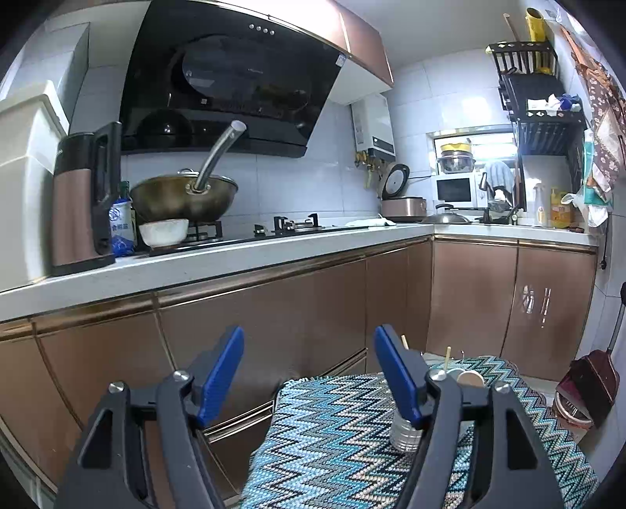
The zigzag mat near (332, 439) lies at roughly 0.35 m from the camera.
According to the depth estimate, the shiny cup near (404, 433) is 0.29 m from the camera.
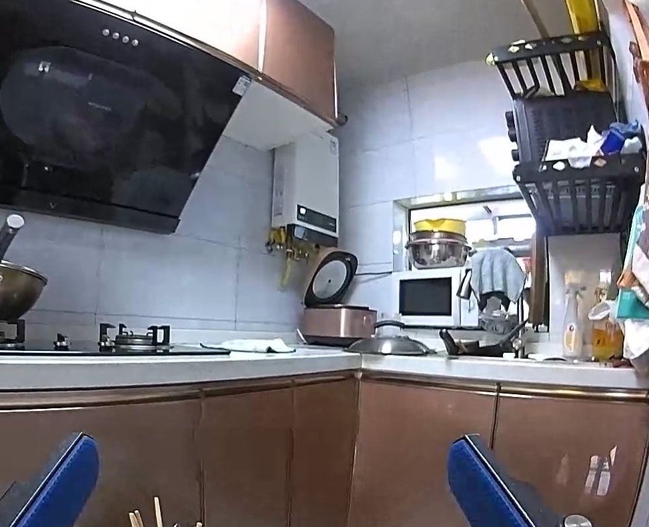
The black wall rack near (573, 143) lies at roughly 0.95 m from the camera.
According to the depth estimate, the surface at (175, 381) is 0.73 m from the camera.
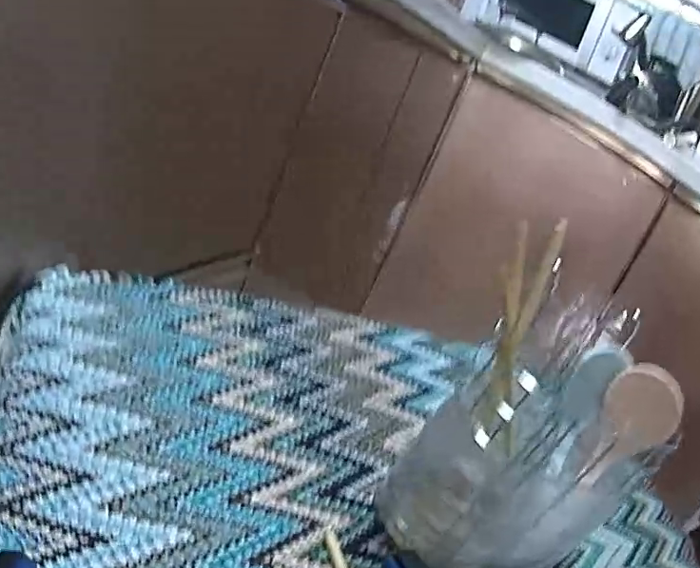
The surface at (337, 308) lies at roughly 1.16 m from the camera.
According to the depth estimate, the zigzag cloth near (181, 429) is 0.32 m from the camera.
